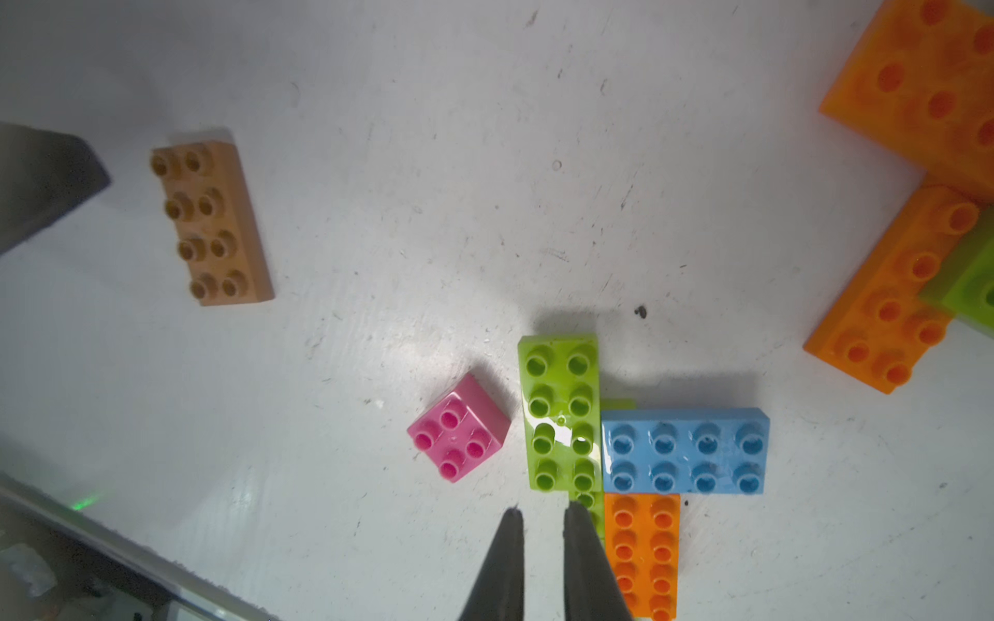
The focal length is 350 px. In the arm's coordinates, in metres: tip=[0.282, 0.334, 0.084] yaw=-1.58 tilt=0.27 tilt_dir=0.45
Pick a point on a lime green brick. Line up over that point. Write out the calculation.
Lime green brick: at (559, 414)
Going straight down, the gripper lands at: (534, 420)
Gap right in the picture: about 0.011 m
Gap up in the picture: about 0.002 m
Picture right, in the arm's axes = (cos(yaw), sin(yaw)) = (cos(-1.58), sin(-1.58)) = (-0.009, -1.000)
Picture up, in the arm's axes = (-sin(yaw), cos(yaw)) = (1.000, -0.009)
Move = gap right * picture right + gap up * picture up = 0.011 * (-0.009, -1.000) + 0.002 * (1.000, -0.009) = (0.002, -0.011) m
Target = tip + move = (0.282, 0.334) + (0.002, -0.011) = (0.284, 0.323) m
Length of the move = sqrt(0.002^2 + (-0.011)^2) = 0.011 m
Lined up to begin with (within 0.02 m)? 0.011 < 0.02, so yes
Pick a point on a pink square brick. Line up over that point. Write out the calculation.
Pink square brick: at (458, 428)
Going straight down, the gripper lands at: (534, 420)
Gap right in the picture: about -0.032 m
Gap up in the picture: about -0.006 m
Picture right, in the arm's axes = (cos(yaw), sin(yaw)) = (cos(-1.58), sin(-1.58)) = (-0.009, -1.000)
Picture up, in the arm's axes = (-sin(yaw), cos(yaw)) = (1.000, -0.009)
Move = gap right * picture right + gap up * picture up = -0.032 * (-0.009, -1.000) + (-0.006) * (1.000, -0.009) = (-0.006, 0.032) m
Target = tip + move = (0.282, 0.334) + (-0.006, 0.032) = (0.276, 0.366) m
Length of the move = sqrt((-0.006)^2 + 0.032^2) = 0.033 m
Lined up to begin with (within 0.02 m)? 0.033 >= 0.02, so no
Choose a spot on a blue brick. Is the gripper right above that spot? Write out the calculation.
Blue brick: at (684, 452)
Going straight down, the gripper lands at: (534, 420)
Gap right in the picture: about 0.061 m
Gap up in the picture: about -0.009 m
Picture right, in the arm's axes = (cos(yaw), sin(yaw)) = (cos(-1.58), sin(-1.58)) = (-0.009, -1.000)
Picture up, in the arm's axes = (-sin(yaw), cos(yaw)) = (1.000, -0.009)
Move = gap right * picture right + gap up * picture up = 0.061 * (-0.009, -1.000) + (-0.009) * (1.000, -0.009) = (-0.010, -0.061) m
Target = tip + move = (0.282, 0.334) + (-0.010, -0.061) = (0.272, 0.273) m
Length of the move = sqrt((-0.010)^2 + (-0.061)^2) = 0.062 m
Lined up (within 0.02 m)? 0.062 >= 0.02, so no
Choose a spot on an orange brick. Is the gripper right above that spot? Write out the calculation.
Orange brick: at (642, 549)
Going straight down, the gripper lands at: (534, 420)
Gap right in the picture: about 0.051 m
Gap up in the picture: about -0.061 m
Picture right, in the arm's axes = (cos(yaw), sin(yaw)) = (cos(-1.58), sin(-1.58)) = (-0.009, -1.000)
Picture up, in the arm's axes = (-sin(yaw), cos(yaw)) = (1.000, -0.009)
Move = gap right * picture right + gap up * picture up = 0.051 * (-0.009, -1.000) + (-0.061) * (1.000, -0.009) = (-0.061, -0.050) m
Target = tip + move = (0.282, 0.334) + (-0.061, -0.050) = (0.221, 0.284) m
Length of the move = sqrt((-0.061)^2 + (-0.050)^2) = 0.079 m
Lined up (within 0.02 m)? 0.079 >= 0.02, so no
